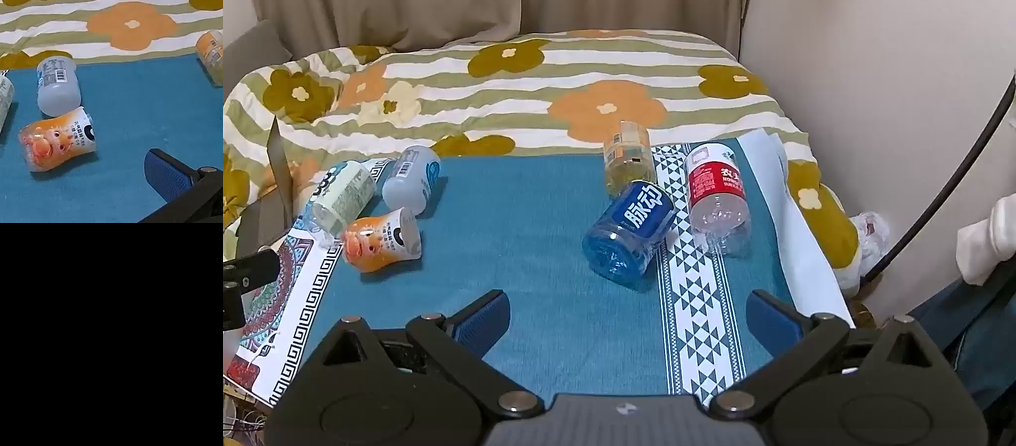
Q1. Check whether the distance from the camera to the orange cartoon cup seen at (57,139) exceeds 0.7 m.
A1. no

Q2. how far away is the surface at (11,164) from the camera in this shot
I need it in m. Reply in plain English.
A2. The z-distance from the camera to the surface at (11,164) is 0.364 m.

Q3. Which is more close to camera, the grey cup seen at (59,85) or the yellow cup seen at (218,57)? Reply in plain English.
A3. Checking the grey cup seen at (59,85) against the yellow cup seen at (218,57), the one with less depth is the grey cup.

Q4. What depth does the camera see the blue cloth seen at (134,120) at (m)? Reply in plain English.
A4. From the look of it, the blue cloth seen at (134,120) is 0.424 m from the camera.

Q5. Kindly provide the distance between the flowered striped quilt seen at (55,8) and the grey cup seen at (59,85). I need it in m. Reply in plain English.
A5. A straight line from the flowered striped quilt seen at (55,8) to the grey cup seen at (59,85) would be 0.704 m long.

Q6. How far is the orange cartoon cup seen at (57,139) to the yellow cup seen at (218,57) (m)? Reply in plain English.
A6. The straight-line distance between the orange cartoon cup seen at (57,139) and the yellow cup seen at (218,57) is 0.291 m.

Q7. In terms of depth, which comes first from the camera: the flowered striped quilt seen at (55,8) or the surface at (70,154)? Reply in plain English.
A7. Comparing the flowered striped quilt seen at (55,8) and the surface at (70,154), the smaller distance from the camera belongs to the surface at (70,154).

